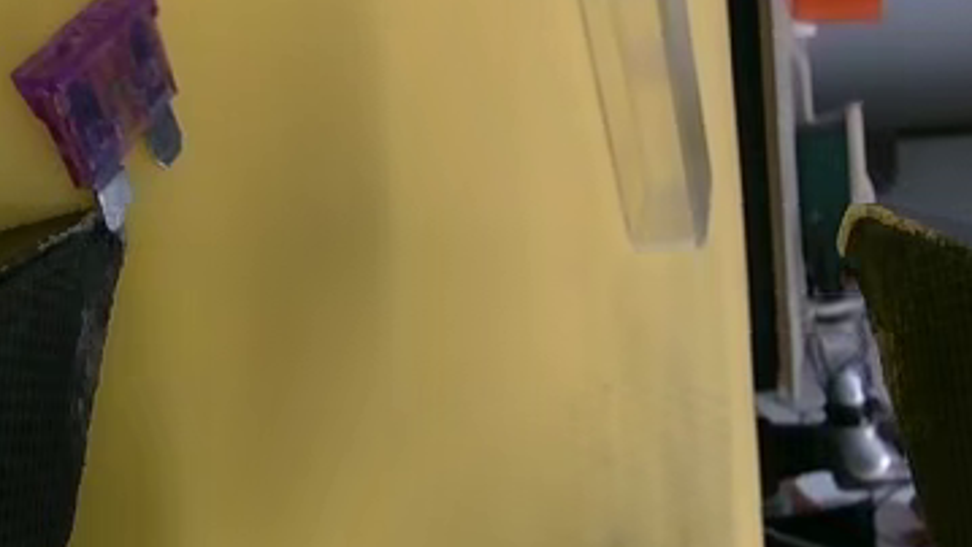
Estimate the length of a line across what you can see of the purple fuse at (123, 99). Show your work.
True size: about 1.7 cm
Opposite edges: (72, 16), (165, 166)
Size in the image = sqrt((165 - 72)^2 + (166 - 16)^2) = 176 px
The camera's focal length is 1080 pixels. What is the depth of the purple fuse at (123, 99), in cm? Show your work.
Depth = focal length * true size / size in the image = 1080 * 1.7 / 176 = 10.4 cm
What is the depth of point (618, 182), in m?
0.307
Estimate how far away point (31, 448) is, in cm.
7.6
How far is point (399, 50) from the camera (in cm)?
16.4
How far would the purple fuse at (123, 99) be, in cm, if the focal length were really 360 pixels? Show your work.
Depth = focal length * true size / size in the image = 360 * 1.7 / 176 = 3.5 cm
